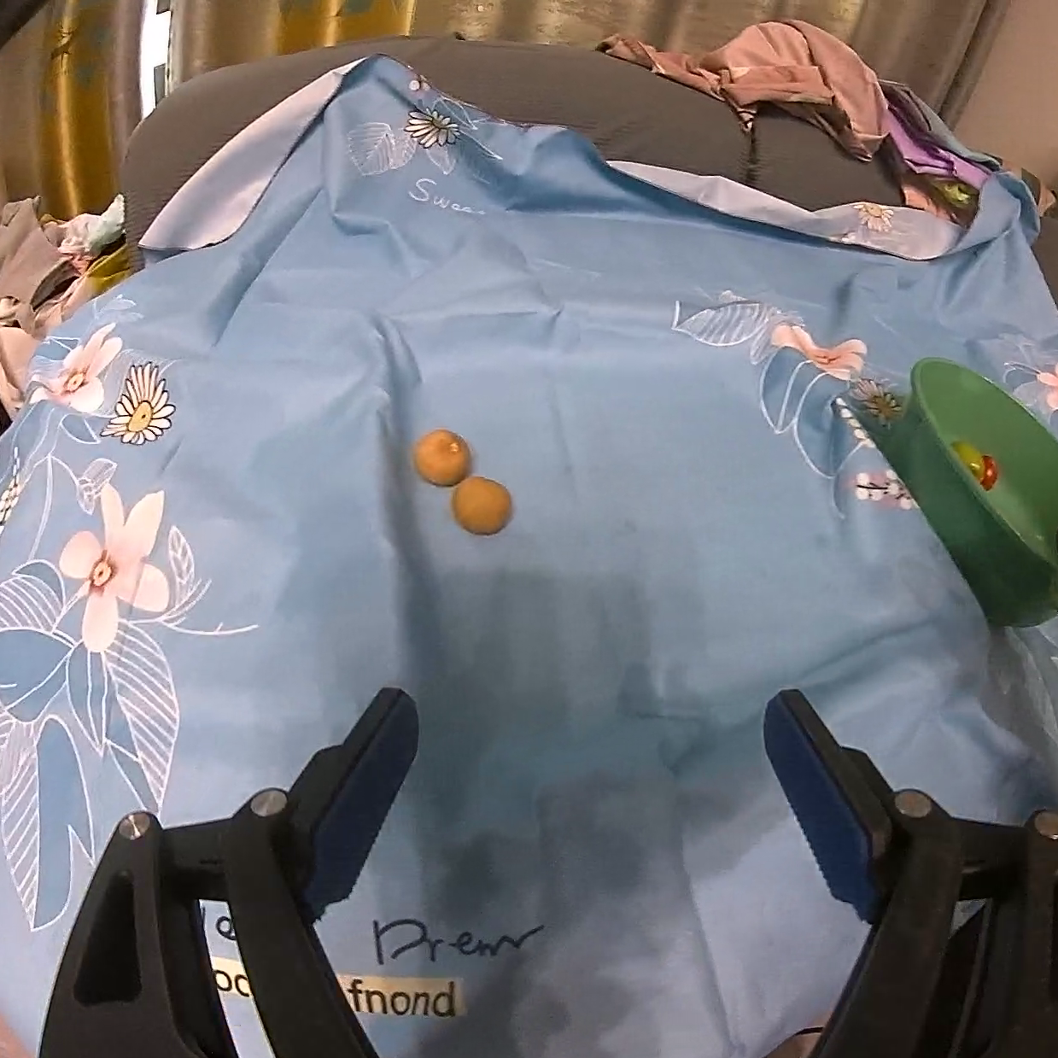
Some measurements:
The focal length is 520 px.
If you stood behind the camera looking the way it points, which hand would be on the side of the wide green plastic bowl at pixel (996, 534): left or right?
Right.
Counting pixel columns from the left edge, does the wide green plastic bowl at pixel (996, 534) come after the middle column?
Yes.
